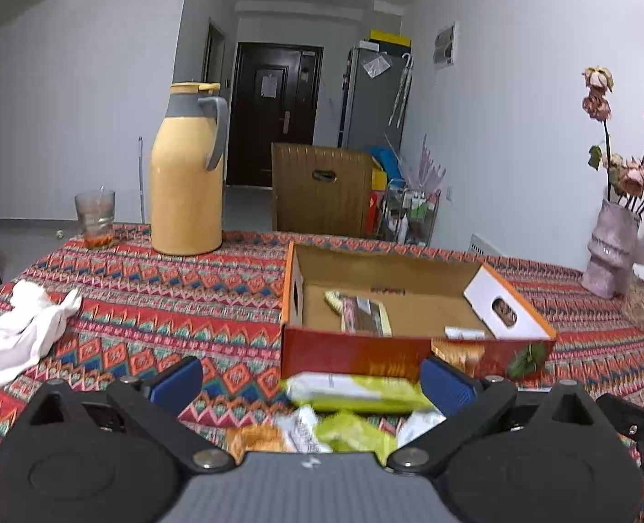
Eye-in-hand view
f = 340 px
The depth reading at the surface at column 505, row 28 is 1229mm.
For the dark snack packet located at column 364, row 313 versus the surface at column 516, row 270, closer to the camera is the dark snack packet located at column 364, row 313.
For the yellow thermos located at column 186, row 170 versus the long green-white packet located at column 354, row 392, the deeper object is the yellow thermos.
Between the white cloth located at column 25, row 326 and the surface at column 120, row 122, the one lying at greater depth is the surface at column 120, row 122.
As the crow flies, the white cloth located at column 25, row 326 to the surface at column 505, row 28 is 2014mm.
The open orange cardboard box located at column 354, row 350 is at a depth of 313mm.
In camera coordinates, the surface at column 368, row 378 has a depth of 319mm.
